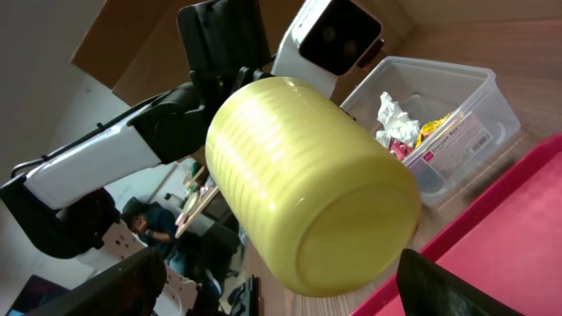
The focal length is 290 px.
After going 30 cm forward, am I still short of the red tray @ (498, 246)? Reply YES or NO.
NO.

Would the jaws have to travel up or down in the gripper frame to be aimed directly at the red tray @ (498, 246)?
You'd move down.

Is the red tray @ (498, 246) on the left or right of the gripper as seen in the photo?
Confirmed: right.

